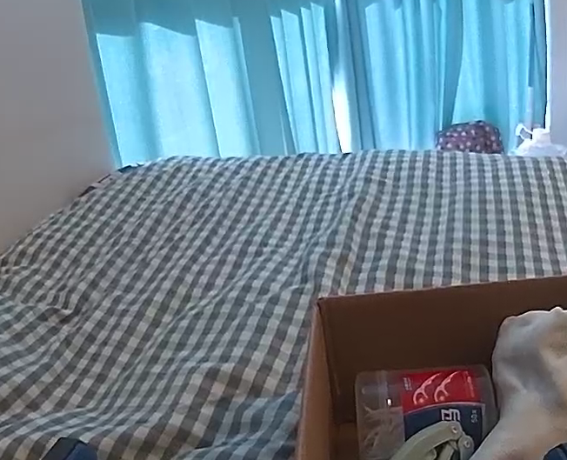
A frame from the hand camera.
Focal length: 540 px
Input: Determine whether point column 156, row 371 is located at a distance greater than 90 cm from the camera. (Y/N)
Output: N
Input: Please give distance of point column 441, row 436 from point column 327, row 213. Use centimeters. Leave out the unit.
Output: 39.7
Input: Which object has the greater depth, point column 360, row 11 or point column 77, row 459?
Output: point column 360, row 11
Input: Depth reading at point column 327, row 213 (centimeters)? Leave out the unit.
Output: 65.1
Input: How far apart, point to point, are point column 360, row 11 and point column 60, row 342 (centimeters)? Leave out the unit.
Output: 211.2
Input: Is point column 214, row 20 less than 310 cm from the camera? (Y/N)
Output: Y
